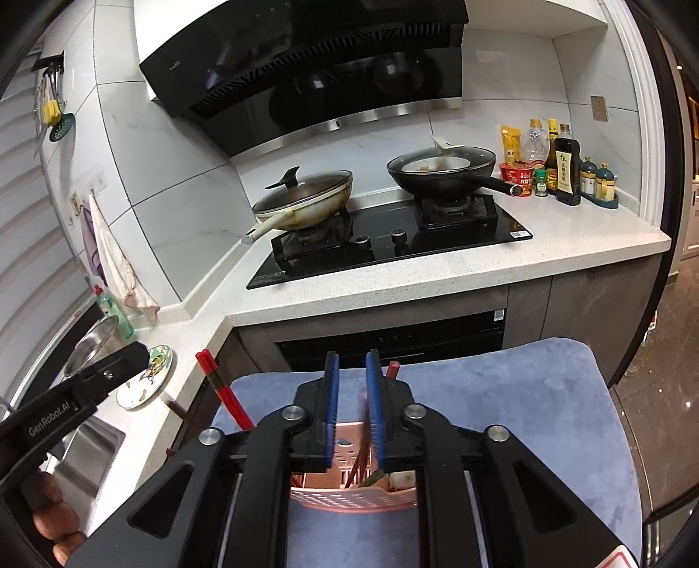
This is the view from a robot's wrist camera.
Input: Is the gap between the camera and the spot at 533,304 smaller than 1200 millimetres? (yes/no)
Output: yes
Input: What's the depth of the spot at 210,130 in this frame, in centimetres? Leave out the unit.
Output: 74.2
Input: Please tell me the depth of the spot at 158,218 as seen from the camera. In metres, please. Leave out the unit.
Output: 0.578
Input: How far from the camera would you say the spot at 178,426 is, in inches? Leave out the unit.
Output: 15.9
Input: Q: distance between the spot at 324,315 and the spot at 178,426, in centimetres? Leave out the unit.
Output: 40.5
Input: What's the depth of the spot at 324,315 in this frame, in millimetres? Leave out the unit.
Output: 611
